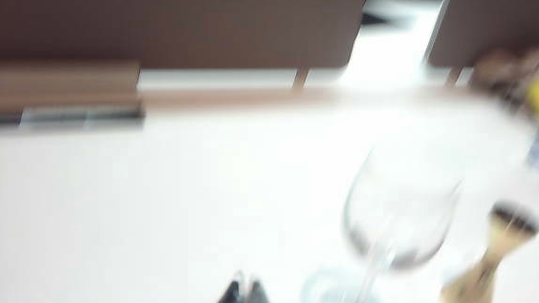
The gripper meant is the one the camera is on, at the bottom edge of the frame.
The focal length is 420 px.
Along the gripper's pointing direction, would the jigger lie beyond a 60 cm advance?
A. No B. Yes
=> A
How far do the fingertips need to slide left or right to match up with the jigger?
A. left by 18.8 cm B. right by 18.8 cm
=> B
